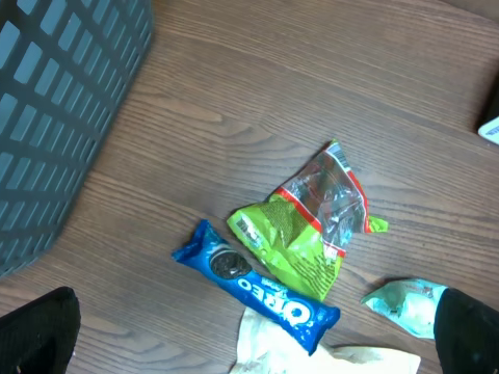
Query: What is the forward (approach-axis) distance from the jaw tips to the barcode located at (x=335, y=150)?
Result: 309 millimetres.
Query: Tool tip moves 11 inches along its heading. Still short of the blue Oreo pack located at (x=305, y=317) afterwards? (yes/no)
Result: No.
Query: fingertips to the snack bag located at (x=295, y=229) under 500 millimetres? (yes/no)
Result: Yes.
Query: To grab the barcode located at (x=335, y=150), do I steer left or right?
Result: Right.
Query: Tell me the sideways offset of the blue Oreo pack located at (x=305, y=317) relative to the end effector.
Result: Right by 59 millimetres.
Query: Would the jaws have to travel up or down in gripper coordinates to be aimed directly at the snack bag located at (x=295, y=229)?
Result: Down.
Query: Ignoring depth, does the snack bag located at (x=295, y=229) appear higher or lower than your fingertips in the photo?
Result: Higher.
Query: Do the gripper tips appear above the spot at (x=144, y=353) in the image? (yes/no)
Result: Yes.
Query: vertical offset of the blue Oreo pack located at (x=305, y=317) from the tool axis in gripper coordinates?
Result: Down by 219 millimetres.
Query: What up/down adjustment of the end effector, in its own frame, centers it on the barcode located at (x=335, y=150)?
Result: Down by 64 millimetres.
